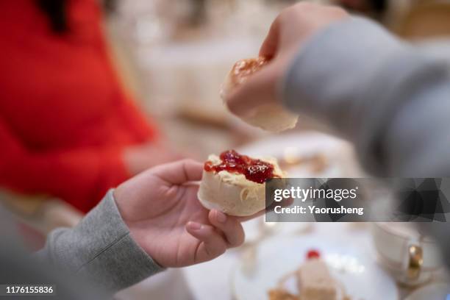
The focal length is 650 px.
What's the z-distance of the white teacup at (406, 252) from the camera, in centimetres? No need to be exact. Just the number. 65
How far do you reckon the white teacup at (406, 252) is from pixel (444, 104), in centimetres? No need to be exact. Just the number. 26
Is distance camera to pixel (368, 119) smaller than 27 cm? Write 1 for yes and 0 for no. 0
